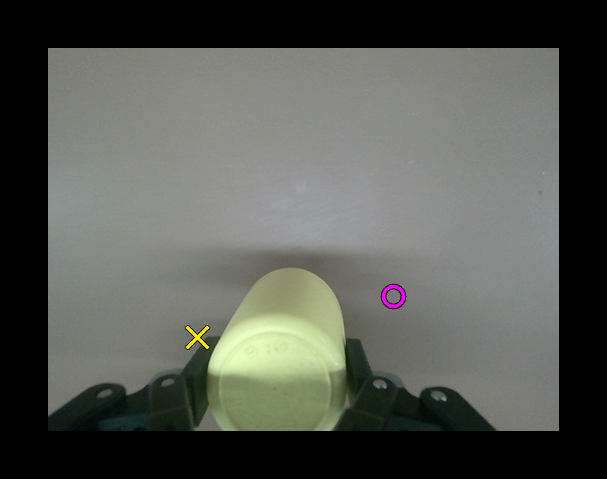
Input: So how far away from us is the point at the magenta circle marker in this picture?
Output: 25.6 centimetres.
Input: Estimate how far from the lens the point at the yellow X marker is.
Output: 25.8 centimetres.
